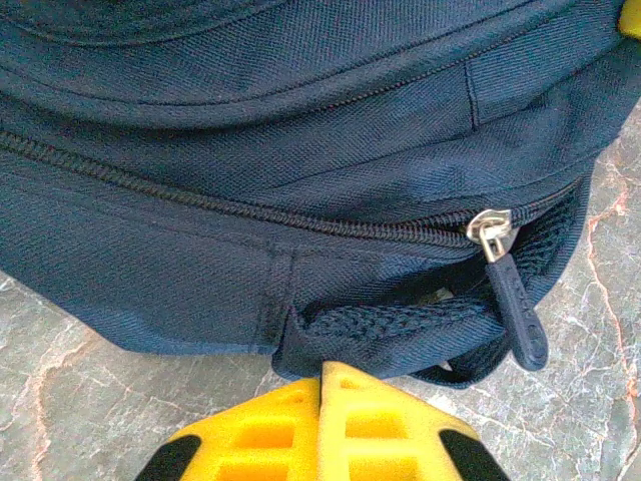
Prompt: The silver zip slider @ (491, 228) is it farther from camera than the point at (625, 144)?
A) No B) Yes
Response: A)

